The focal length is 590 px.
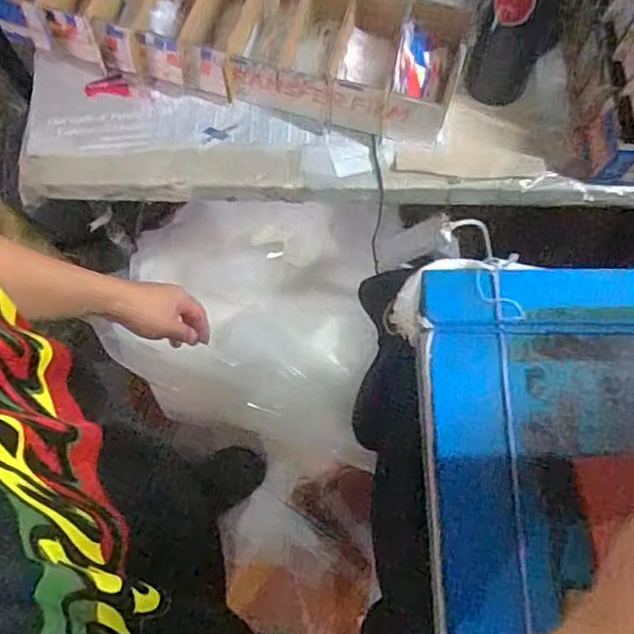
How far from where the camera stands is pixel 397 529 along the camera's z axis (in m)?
0.85

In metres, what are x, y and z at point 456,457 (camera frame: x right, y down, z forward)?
(0.095, 0.096, 0.411)

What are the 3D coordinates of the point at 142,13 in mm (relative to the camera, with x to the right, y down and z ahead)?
(-232, -404, 766)

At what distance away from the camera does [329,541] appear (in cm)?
130.4

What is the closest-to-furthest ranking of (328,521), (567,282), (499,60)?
1. (567,282)
2. (499,60)
3. (328,521)

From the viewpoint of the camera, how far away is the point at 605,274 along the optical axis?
440 millimetres

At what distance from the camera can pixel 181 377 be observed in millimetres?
1103

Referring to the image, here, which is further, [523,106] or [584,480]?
[523,106]

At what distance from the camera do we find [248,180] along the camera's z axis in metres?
0.74

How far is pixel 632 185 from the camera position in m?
0.73

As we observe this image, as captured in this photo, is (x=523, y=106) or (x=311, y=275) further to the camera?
(x=311, y=275)

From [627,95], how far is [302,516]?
40.70 inches

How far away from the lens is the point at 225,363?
112.7 cm

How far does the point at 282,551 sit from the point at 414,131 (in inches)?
37.85

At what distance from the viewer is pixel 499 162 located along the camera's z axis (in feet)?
2.44

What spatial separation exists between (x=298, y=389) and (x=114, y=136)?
57.7 centimetres

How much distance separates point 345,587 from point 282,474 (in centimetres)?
26.9

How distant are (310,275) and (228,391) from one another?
11.02 inches

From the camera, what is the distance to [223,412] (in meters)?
1.13

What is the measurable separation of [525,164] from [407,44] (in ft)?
0.69

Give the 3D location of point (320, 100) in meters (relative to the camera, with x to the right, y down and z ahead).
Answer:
(0.004, -0.274, 0.739)

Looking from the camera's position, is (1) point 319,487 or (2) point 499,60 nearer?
(2) point 499,60

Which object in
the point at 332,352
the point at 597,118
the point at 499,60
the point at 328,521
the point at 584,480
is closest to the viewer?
the point at 584,480
